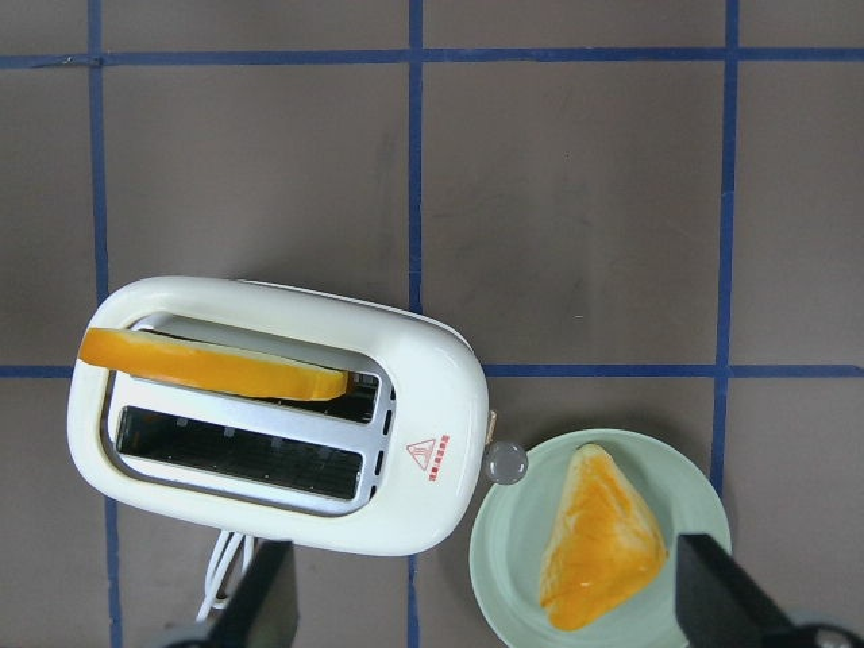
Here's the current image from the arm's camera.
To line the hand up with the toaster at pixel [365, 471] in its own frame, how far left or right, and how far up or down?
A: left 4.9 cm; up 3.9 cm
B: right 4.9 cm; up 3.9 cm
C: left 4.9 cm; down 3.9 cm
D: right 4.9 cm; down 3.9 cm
C
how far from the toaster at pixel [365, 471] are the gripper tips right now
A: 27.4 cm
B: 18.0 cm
B
